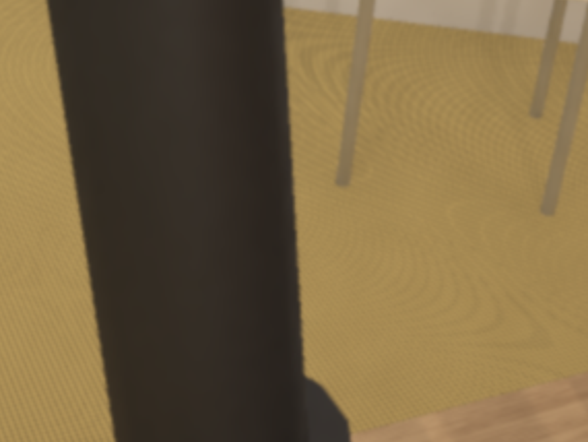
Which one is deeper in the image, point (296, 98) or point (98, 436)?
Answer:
point (296, 98)
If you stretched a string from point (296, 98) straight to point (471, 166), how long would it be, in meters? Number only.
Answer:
0.41
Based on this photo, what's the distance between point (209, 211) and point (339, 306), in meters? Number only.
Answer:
1.63
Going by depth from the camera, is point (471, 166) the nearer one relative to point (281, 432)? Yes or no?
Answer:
No
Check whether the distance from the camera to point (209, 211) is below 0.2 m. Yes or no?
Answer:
No
